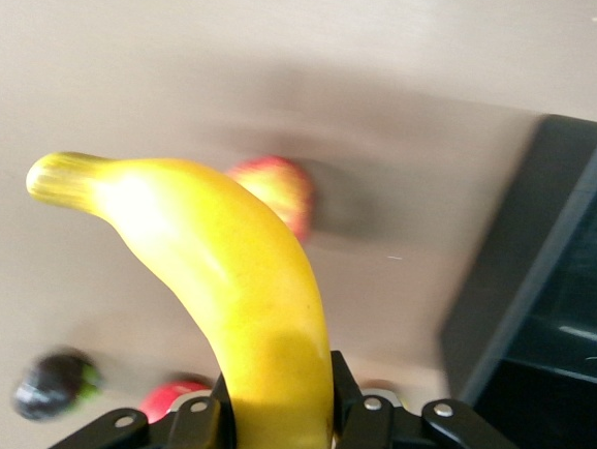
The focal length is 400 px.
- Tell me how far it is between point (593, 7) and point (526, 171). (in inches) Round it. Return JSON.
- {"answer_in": 4}
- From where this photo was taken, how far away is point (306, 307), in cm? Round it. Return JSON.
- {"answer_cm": 12}
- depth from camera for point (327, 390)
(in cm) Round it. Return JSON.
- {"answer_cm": 12}
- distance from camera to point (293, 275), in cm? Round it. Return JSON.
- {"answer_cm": 11}
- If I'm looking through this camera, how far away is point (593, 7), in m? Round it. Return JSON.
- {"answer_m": 0.25}
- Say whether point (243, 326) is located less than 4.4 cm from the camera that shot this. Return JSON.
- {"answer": false}
